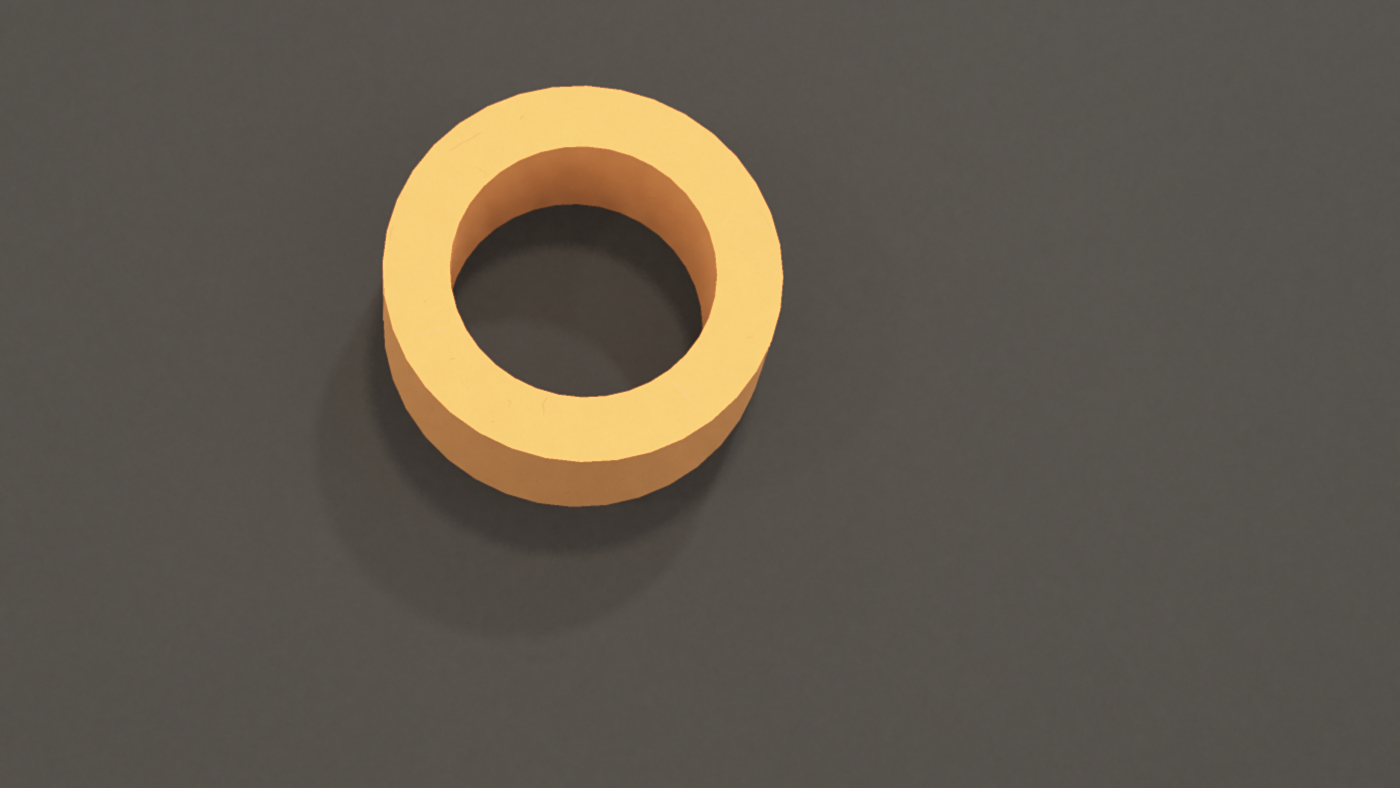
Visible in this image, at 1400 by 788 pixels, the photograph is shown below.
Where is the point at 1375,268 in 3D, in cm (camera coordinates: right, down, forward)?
(8.7, -1.6, 40.7)

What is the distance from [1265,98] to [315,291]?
0.415 ft

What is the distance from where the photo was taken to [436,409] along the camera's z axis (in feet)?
1.23

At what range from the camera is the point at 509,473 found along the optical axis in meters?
0.38

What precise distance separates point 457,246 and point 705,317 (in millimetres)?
32

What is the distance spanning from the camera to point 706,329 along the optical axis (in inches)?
14.77

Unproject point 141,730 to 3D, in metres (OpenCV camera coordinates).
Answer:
(-0.066, 0.040, 0.373)

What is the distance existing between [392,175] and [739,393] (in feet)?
0.19

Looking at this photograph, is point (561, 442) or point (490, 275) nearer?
point (561, 442)

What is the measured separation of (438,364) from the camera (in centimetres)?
37.1

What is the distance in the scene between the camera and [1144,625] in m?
0.39

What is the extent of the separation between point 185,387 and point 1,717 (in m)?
0.05

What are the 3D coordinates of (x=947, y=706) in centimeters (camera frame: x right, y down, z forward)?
(3.0, 3.8, 38.3)

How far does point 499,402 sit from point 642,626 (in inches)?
1.35

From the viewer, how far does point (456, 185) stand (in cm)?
37.8

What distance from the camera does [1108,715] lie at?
1.262ft

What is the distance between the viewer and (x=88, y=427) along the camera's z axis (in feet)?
1.26

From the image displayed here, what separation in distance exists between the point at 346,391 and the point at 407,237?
0.02 m

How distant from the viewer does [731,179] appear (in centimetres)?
38.2
